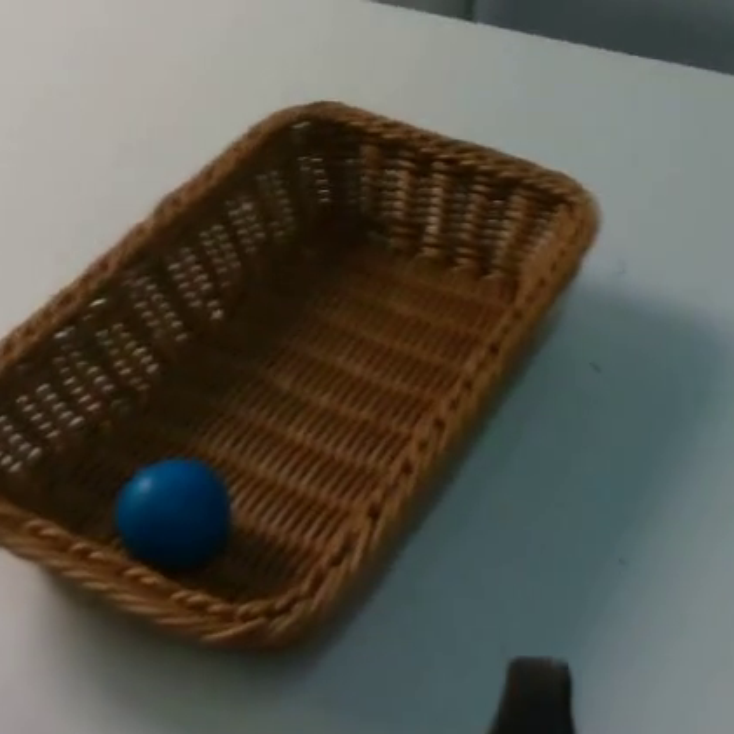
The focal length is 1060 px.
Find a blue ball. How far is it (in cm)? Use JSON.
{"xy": [175, 506], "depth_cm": 42.4}
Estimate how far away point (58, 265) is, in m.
0.593
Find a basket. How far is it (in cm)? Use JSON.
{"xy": [314, 318], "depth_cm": 55.4}
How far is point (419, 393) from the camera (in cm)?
51.9
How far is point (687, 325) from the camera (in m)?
0.569
